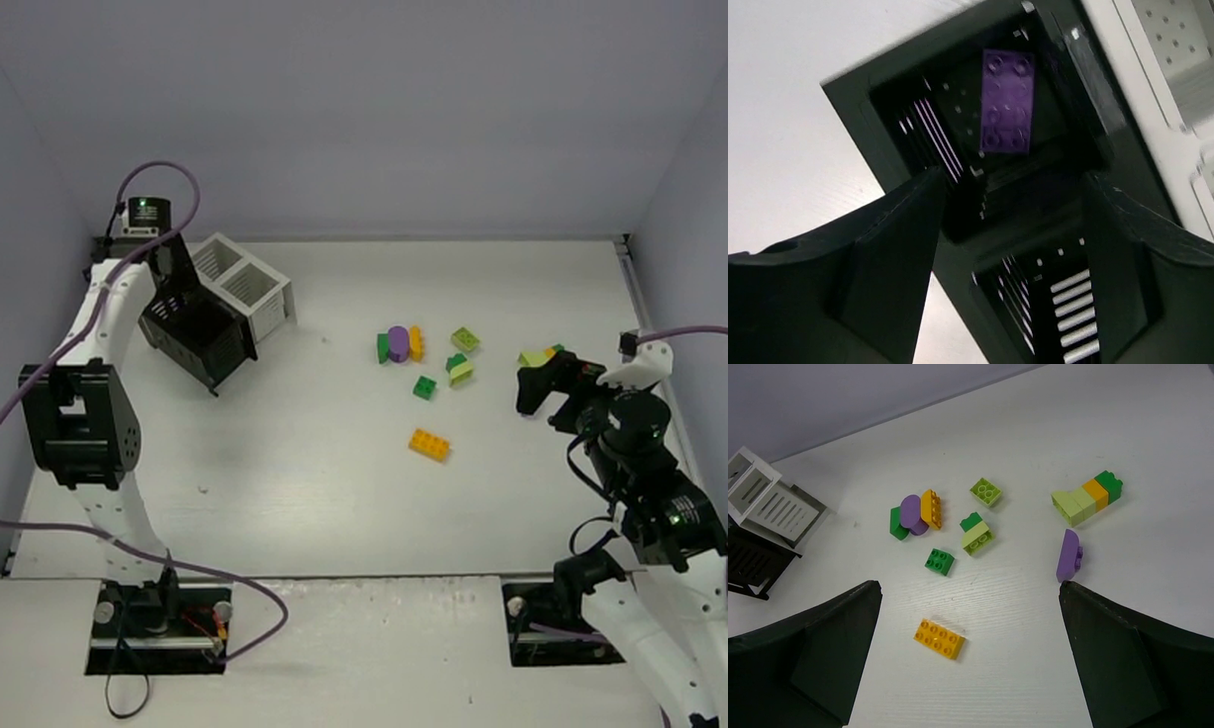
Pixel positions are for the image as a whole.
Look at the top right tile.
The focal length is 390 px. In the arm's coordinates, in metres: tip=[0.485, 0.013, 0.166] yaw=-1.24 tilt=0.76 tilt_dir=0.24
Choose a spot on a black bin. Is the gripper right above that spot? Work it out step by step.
Black bin: pixel (944, 39)
Spot straight below the gripper: (1002, 139)
Error right in the image ≈ -0.026 m
Error up in the image ≈ 0.053 m
Image right, in the arm's axes = (cos(yaw), sin(yaw)) = (cos(-1.24), sin(-1.24)) = (0.325, -0.946)
Image up, in the arm's axes = (-sin(yaw), cos(yaw)) = (0.946, 0.325)
Move = error right × image right + error up × image up = -0.026 × (0.325, -0.946) + 0.053 × (0.946, 0.325) = (0.042, 0.042) m
New position = tip + move = (0.485, 0.013) + (0.042, 0.042) = (0.527, 0.055) m
Distance to move = √(0.042² + 0.042²) = 0.059 m
Lined up (within 0.02 m)? 0.059 ≥ 0.02, so no
